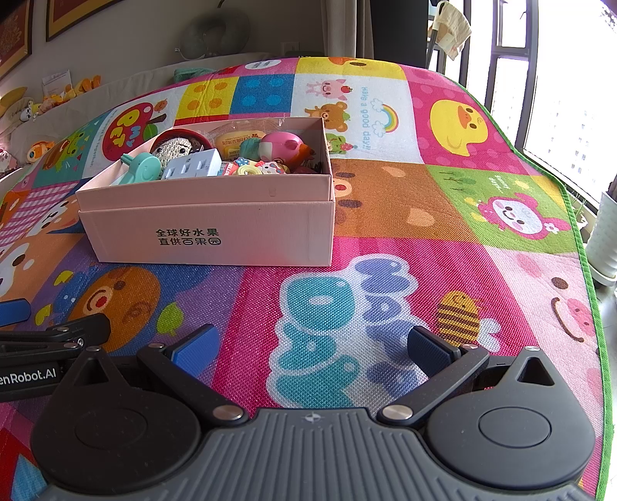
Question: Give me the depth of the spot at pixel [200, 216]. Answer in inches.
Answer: 6.8 inches

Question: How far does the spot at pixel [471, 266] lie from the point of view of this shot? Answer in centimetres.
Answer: 20.3 centimetres

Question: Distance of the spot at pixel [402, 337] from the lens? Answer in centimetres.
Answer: 15.4 centimetres

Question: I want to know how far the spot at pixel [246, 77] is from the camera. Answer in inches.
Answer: 16.7 inches

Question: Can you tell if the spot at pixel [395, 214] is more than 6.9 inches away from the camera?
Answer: Yep

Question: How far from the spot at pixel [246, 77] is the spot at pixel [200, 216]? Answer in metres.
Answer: 0.388 metres

